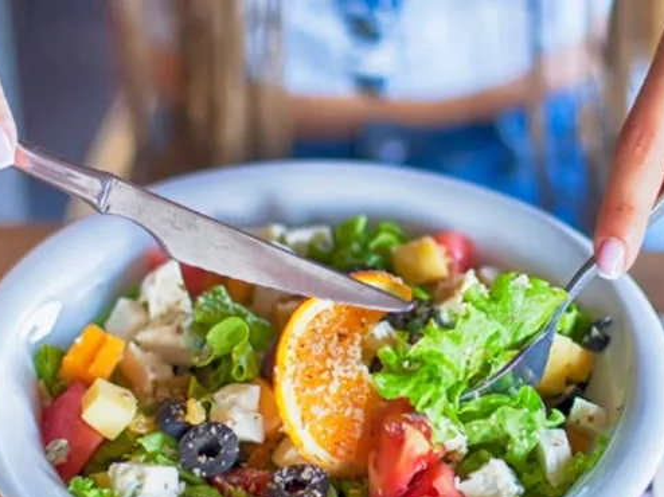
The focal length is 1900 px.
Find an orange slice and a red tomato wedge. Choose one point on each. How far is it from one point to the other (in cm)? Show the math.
Orange slice: at (329, 379), depth: about 60.3 cm
Red tomato wedge: at (398, 453), depth: about 57.6 cm
Difference in the image plane: about 3.0 cm
Depth difference = 60.3 - 57.6 = 2.7 cm
Straight-line distance = sqrt(difference in the image plane^2 + depth difference^2) = sqrt(3.0^2 + 2.7^2) = 4.0 cm
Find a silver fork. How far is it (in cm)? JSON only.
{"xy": [577, 284], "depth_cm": 62.0}
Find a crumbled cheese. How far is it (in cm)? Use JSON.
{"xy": [491, 488], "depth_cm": 58.0}
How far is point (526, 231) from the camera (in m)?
0.671
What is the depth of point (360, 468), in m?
0.600
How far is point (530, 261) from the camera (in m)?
0.668
